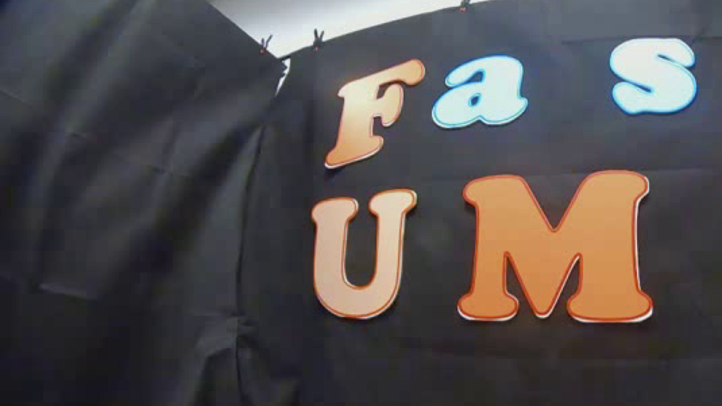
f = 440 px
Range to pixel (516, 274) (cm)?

78.1 centimetres.

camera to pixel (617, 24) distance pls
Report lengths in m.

0.884 metres.

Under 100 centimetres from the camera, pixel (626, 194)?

Yep.

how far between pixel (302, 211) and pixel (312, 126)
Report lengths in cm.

30.8 centimetres.

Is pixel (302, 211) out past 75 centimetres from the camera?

Yep.

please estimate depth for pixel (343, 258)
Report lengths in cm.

107.7 centimetres.

